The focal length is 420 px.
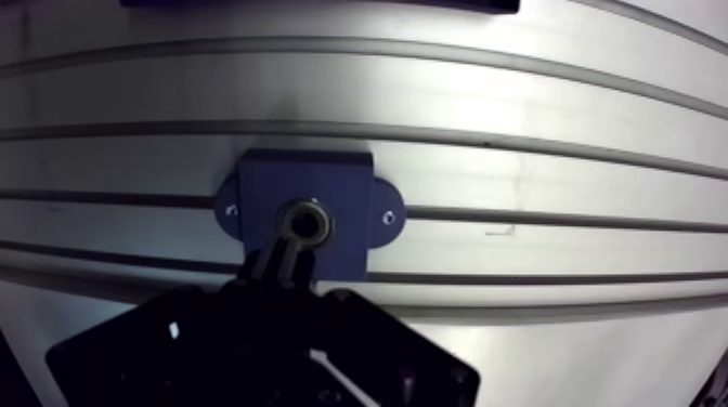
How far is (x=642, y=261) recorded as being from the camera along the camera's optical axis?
0.280m

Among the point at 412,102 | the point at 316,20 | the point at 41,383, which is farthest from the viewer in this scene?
the point at 41,383

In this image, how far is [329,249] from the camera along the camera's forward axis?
9.59 inches

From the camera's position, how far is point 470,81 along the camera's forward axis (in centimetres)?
22.5

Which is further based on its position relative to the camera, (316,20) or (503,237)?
(503,237)

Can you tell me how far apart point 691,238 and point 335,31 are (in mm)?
328

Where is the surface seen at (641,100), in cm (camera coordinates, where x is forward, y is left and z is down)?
(22.6, -19.1, -7.8)

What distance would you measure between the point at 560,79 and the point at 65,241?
37.5 cm

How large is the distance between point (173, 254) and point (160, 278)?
0.028 metres

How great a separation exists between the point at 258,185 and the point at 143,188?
9.2cm

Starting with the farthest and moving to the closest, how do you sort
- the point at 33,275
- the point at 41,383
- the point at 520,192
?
the point at 41,383 > the point at 33,275 > the point at 520,192

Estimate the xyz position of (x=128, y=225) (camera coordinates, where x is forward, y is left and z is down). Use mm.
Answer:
(264, 165, 8)

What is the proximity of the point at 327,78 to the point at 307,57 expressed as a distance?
0.017 metres

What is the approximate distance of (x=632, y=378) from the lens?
324mm

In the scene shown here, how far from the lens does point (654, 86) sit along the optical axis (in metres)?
0.223

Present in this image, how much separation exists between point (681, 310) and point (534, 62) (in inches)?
10.77

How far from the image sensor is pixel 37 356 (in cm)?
31.1

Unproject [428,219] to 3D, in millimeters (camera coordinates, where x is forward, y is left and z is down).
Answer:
(264, -44, 3)

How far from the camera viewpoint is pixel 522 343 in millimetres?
294

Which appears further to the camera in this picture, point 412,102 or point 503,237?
point 503,237

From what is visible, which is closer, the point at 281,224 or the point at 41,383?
the point at 281,224

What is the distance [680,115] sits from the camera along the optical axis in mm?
228

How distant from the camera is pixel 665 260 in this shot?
28.0 centimetres
